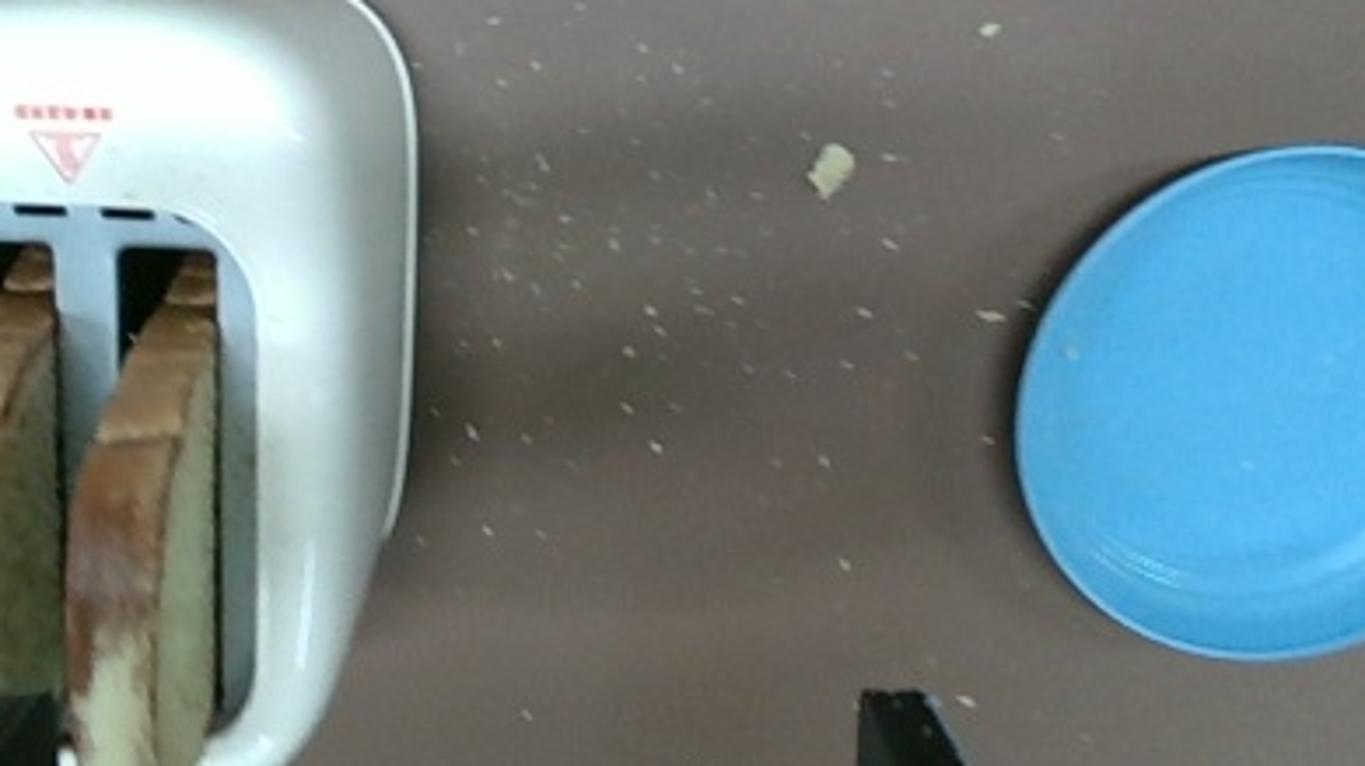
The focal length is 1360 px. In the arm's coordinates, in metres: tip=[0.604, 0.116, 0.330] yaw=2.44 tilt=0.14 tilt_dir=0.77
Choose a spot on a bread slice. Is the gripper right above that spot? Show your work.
Bread slice: pixel (141, 508)
Spot straight below the gripper: (531, 166)
Gap right in the image ~ -0.077 m
Gap up in the image ~ -0.025 m
Image right, in the arm's axes = (cos(yaw), sin(yaw)) = (cos(2.44), sin(2.44)) = (-0.764, 0.645)
Image up, in the arm's axes = (-sin(yaw), cos(yaw)) = (-0.645, -0.764)
Move = gap right * image right + gap up * image up = -0.077 * (-0.764, 0.645) + (-0.025) * (-0.645, -0.764) = (0.075, -0.031) m
Target = tip + move = (0.604, 0.116) + (0.075, -0.031) = (0.679, 0.085) m
Distance to move = sqrt(0.075**2 + (-0.031)**2) = 0.081 m
Lined up (within 0.02 m)? 0.081 >= 0.02, so no
